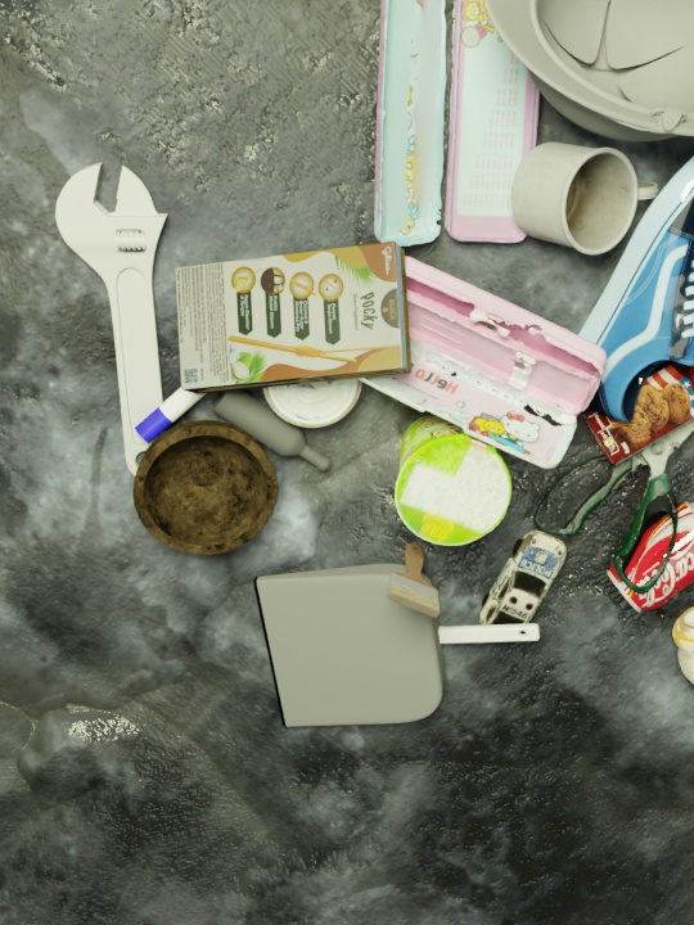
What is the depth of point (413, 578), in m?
1.038
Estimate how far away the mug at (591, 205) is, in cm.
97.0
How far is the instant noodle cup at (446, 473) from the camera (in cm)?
102.9
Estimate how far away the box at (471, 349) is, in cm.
97.0
